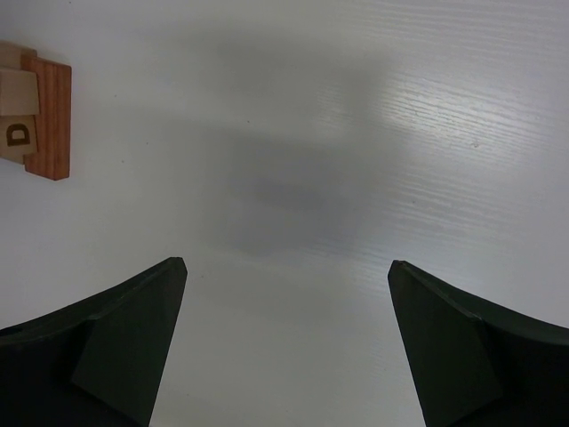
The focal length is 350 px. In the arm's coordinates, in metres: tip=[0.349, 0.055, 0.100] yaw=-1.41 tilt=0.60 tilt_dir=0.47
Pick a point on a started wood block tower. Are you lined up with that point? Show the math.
Started wood block tower: at (34, 84)
Spot straight below the gripper: (317, 203)
Error right in the picture: about -0.206 m
Error up in the picture: about 0.085 m
Picture right, in the arm's axes = (cos(yaw), sin(yaw)) = (cos(-1.41), sin(-1.41)) = (0.160, -0.987)
Picture up, in the arm's axes = (-sin(yaw), cos(yaw)) = (0.987, 0.160)
Move = error right * picture right + error up * picture up = -0.206 * (0.160, -0.987) + 0.085 * (0.987, 0.160) = (0.051, 0.217) m
Target = tip + move = (0.349, 0.055) + (0.051, 0.217) = (0.400, 0.272) m
Distance to move = sqrt(0.051^2 + 0.217^2) = 0.223 m
Lined up (within 0.02 m)? 0.223 >= 0.02, so no
